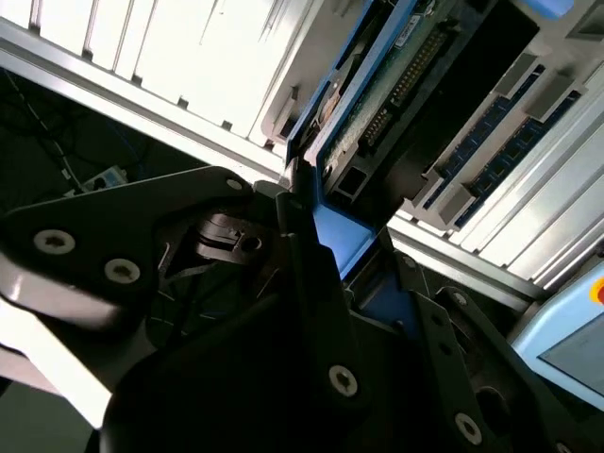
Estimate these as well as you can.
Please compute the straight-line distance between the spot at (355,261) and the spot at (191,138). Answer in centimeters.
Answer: I get 24.3 cm.
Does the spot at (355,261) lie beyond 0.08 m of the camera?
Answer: yes
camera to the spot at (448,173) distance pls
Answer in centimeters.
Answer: Looks like 31.5 cm.
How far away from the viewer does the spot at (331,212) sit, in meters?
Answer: Close to 0.121 m.
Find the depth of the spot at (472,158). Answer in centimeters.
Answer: It's about 29.9 cm away.
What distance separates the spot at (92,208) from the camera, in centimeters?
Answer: About 7.7 cm.
